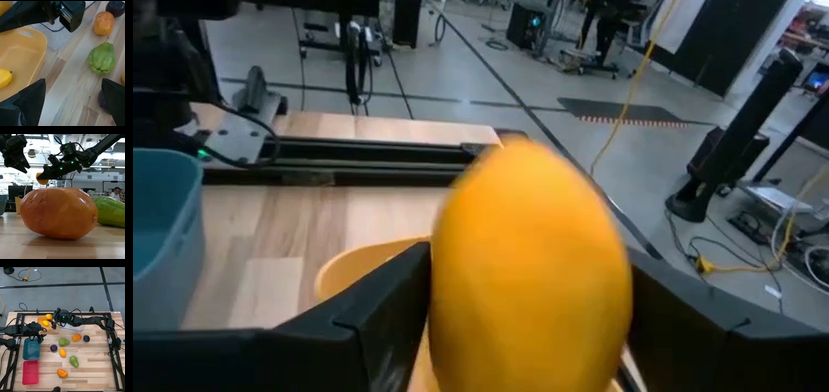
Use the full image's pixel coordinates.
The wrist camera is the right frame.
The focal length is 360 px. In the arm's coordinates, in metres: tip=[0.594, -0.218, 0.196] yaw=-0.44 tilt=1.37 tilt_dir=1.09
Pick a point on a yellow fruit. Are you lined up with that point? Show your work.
Yellow fruit: at (530, 267)
Spot straight below the gripper: (520, 261)
Error right in the picture ≈ -0.005 m, ignoring height (the point only appears right of the landing spot because of the viewpoint)
Error up in the picture ≈ -0.024 m
Picture right, in the arm's axes = (cos(yaw), sin(yaw)) = (cos(-0.44), sin(-0.44)) = (0.905, -0.426)
Picture up, in the arm's axes = (-sin(yaw), cos(yaw)) = (0.426, 0.905)
Move = error right × picture right + error up × picture up = -0.005 × (0.905, -0.426) + (-0.024) × (0.426, 0.905) = (-0.015, -0.020) m
Goal = tip + move = (0.594, -0.218) + (-0.015, -0.020) = (0.579, -0.238) m
Distance to move = √((-0.015)² + (-0.020)²) = 0.025 m
Lined up (within 0.02 m)? 0.025 ≥ 0.02, so no
